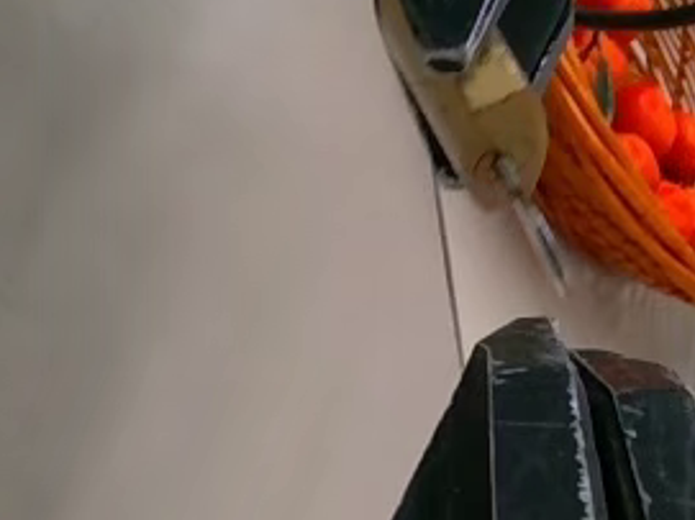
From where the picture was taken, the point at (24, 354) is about 248 millimeters away.
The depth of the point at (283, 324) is 320 millimeters.
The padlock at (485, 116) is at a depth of 106 millimeters.
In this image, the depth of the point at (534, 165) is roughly 113 millimeters.
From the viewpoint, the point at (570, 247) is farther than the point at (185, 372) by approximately 188 millimeters.
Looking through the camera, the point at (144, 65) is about 313 millimeters away.
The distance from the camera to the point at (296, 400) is 313 millimeters.
